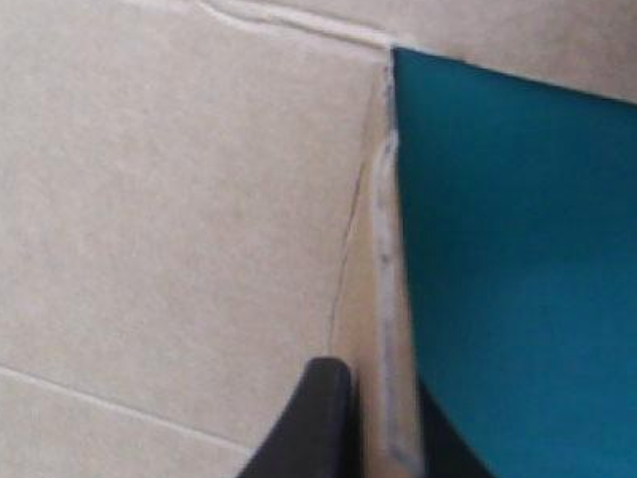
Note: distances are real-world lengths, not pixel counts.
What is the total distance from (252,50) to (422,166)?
36 mm

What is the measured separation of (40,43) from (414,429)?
0.330 feet

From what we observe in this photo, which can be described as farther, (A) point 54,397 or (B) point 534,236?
(A) point 54,397

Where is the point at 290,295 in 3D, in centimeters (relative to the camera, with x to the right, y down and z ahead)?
(-0.5, 1.1, 15.7)

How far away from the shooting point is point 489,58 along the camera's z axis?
0.405 ft

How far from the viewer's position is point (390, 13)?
125 mm

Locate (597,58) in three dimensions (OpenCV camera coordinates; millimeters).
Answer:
(43, -28, 119)

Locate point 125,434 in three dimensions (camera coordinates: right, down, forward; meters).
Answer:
(-0.045, 0.045, 0.188)

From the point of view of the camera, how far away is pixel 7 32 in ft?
0.485

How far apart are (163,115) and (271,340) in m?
0.051

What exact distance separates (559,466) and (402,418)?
0.240 feet

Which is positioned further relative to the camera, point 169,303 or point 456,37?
point 169,303

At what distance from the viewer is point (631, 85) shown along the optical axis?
0.119 meters

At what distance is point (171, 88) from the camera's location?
0.143 m

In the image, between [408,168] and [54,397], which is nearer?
[408,168]

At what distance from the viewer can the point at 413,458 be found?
0.292 ft

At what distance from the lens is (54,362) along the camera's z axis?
184 millimetres

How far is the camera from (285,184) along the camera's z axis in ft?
0.477

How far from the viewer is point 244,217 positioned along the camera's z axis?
5.96 inches
